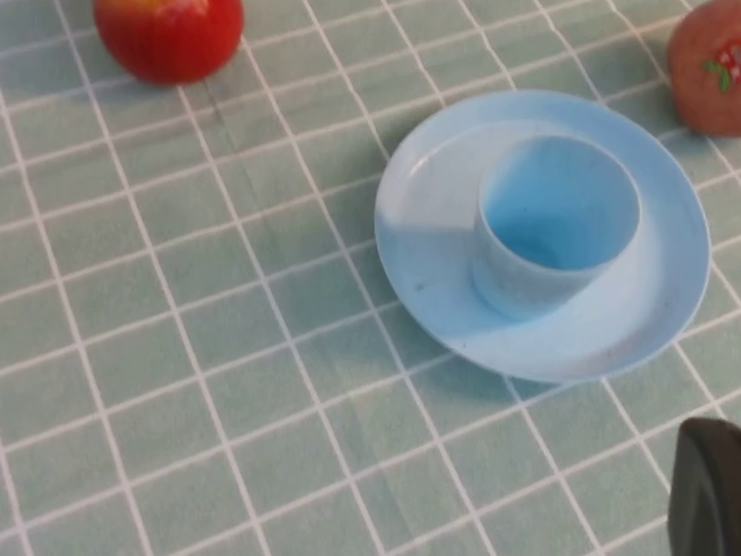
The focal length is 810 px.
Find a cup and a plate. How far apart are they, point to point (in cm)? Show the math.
Cup: pixel (553, 238), depth ≈ 44.7 cm
Plate: pixel (427, 228), depth ≈ 45.7 cm
Offset across the image ≈ 7.0 cm
Depth offset = 45.7 - 44.7 = 1.0 cm
Total distance = √(offset across the image² + depth offset²) = √(7.0² + 1.0²) = 7.1 cm
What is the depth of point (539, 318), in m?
0.443
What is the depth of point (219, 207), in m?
0.470
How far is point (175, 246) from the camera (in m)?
0.457
